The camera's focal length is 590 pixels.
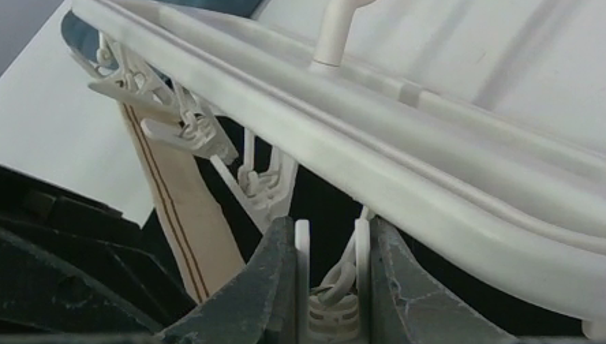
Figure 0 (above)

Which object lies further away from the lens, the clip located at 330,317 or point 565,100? Point 565,100.
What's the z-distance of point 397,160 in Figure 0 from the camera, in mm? 145 mm.
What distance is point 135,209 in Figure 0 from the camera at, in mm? 430 mm.
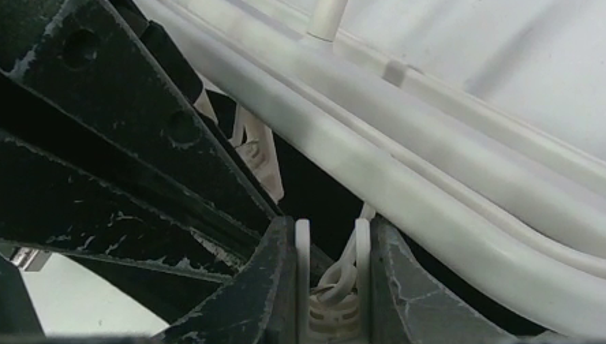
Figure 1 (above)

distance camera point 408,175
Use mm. 131 mm.
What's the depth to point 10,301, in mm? 379 mm.
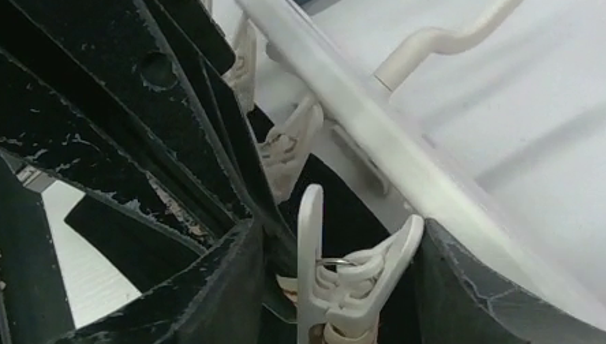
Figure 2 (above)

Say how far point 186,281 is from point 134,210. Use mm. 50 mm.
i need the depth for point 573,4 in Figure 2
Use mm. 397 mm.
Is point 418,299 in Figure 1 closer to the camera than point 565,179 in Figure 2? Yes.
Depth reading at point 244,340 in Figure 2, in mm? 125 mm.
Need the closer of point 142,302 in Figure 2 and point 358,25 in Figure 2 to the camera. Point 142,302 in Figure 2.
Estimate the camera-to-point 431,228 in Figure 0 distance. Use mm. 123 mm.
